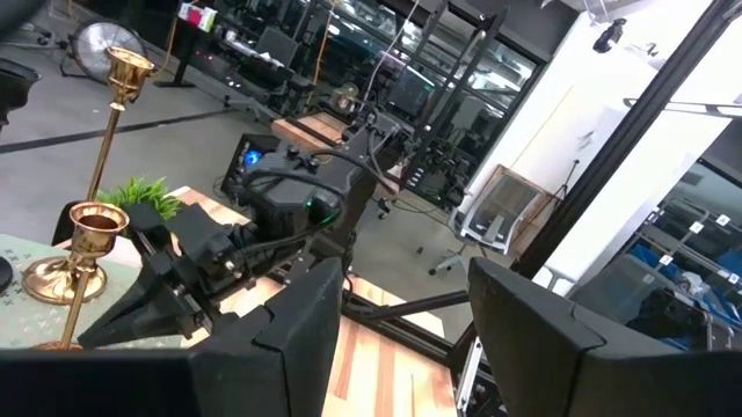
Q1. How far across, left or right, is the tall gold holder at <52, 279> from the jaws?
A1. left 323 millimetres

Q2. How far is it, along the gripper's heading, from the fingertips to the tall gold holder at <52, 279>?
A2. 220 millimetres

